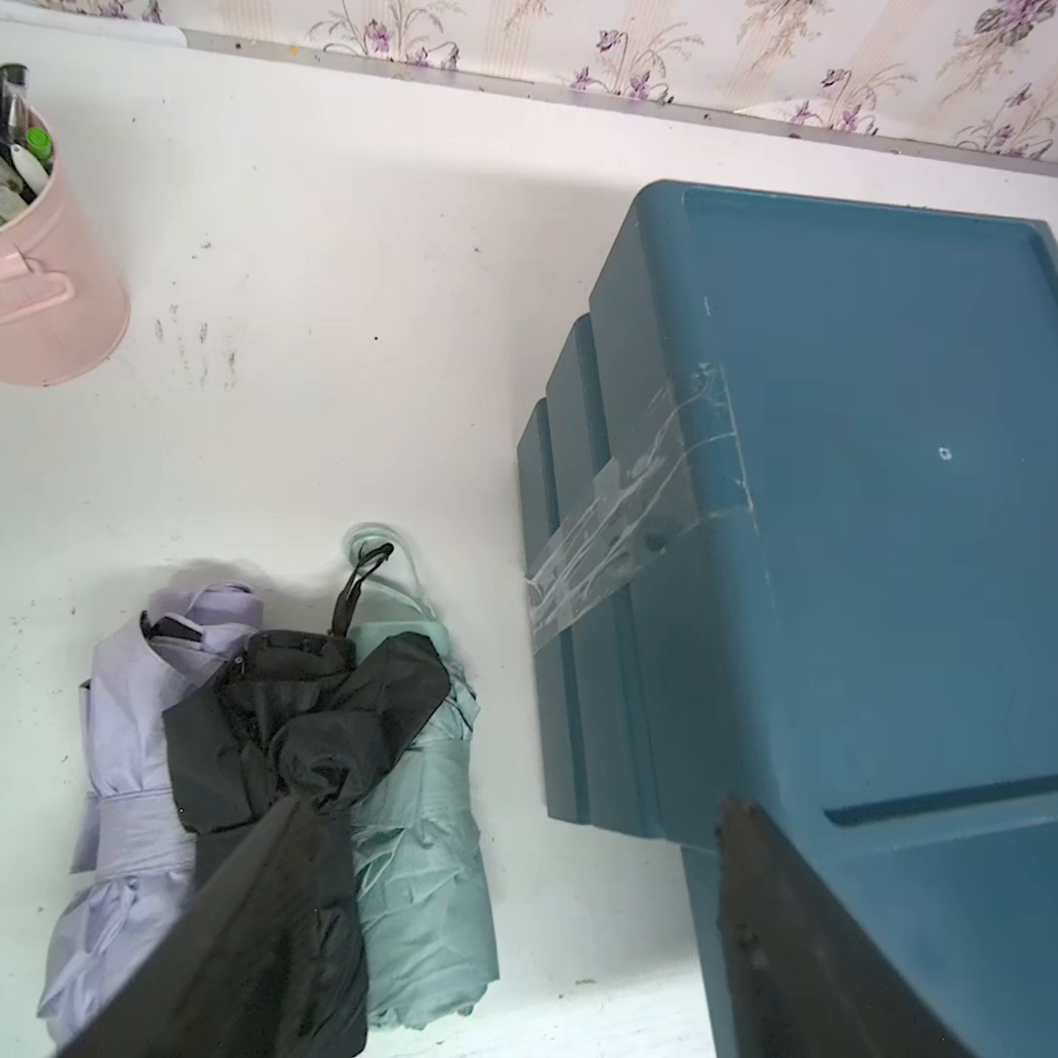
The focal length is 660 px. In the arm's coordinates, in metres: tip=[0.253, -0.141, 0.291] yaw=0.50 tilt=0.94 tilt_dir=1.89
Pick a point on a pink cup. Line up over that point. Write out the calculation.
Pink cup: at (25, 295)
Where the gripper would land: (403, 811)
Error right in the image: about -0.203 m
Error up in the image: about 0.213 m
Image right, in the arm's axes = (cos(yaw), sin(yaw)) = (cos(0.50), sin(0.50)) = (0.878, 0.479)
Image up, in the arm's axes = (-sin(yaw), cos(yaw)) = (-0.479, 0.878)
Move = error right * image right + error up * image up = -0.203 * (0.878, 0.479) + 0.213 * (-0.479, 0.878) = (-0.280, 0.090) m
Target = tip + move = (0.253, -0.141) + (-0.280, 0.090) = (-0.027, -0.051) m
Distance to move = sqrt((-0.280)^2 + 0.090^2) = 0.294 m
Already lined up (within 0.02 m)? 0.294 >= 0.02, so no
